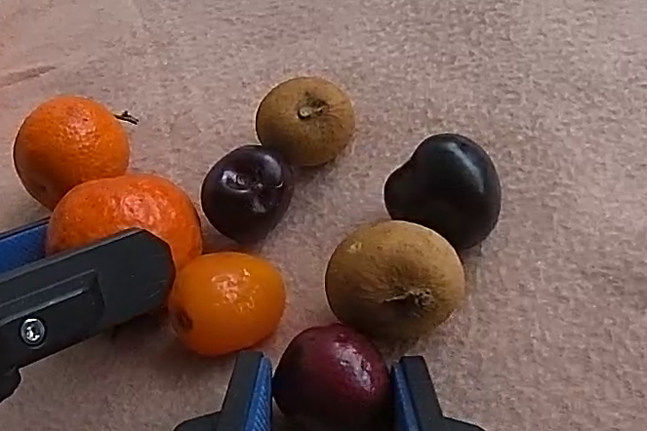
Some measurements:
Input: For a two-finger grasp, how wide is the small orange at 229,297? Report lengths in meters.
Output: Edge to edge, the small orange at 229,297 spans 0.027 meters.
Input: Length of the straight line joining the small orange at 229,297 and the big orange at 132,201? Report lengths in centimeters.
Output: The distance of the small orange at 229,297 from the big orange at 132,201 is about 3.5 centimeters.
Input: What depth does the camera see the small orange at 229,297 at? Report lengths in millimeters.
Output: The small orange at 229,297 sits 131 millimeters from the camera.
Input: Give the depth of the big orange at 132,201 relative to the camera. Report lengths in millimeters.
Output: From the viewpoint of this photo, the big orange at 132,201 is 140 millimeters away.
